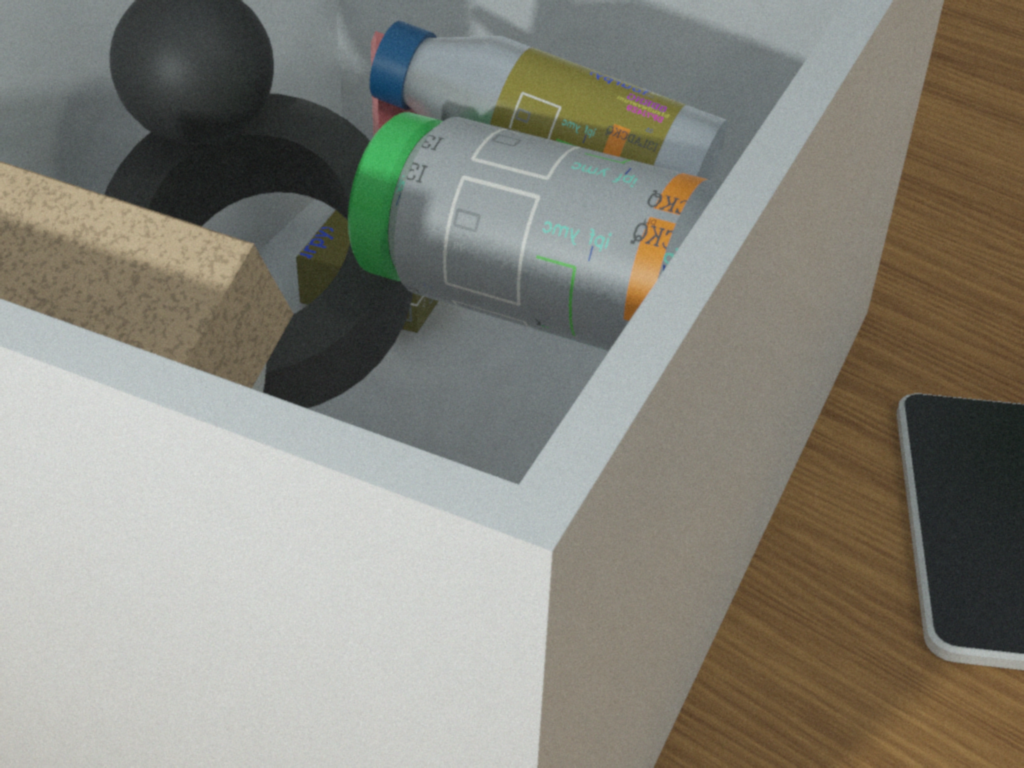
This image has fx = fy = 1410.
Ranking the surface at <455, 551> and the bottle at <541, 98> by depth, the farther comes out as the bottle at <541, 98>.
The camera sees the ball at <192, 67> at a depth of 0.473 meters.
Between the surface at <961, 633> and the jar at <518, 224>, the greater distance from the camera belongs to the surface at <961, 633>.
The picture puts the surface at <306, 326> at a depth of 0.497 meters.
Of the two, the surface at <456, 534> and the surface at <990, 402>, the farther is the surface at <990, 402>.
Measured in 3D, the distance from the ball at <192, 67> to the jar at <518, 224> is 0.128 meters.
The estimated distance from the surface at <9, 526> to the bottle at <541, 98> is 0.235 meters.
